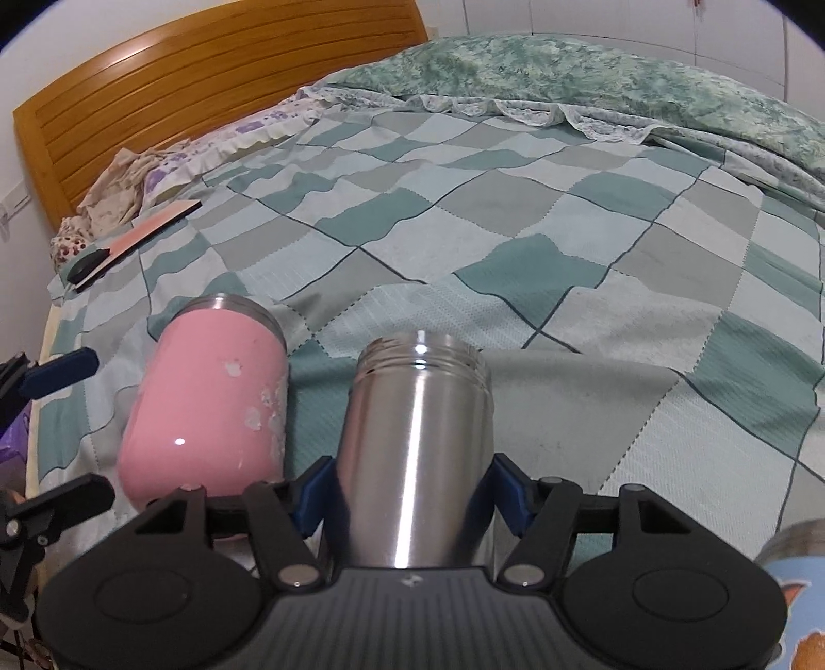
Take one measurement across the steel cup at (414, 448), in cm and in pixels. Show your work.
Actual span ≈ 5.0 cm
Edge pixels: (339, 446), (493, 452)
Span in pixels = √((493 − 339)² + (452 − 446)²) = 154 px
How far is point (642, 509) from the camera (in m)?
0.078
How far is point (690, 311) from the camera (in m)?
0.207
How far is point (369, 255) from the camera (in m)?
0.320
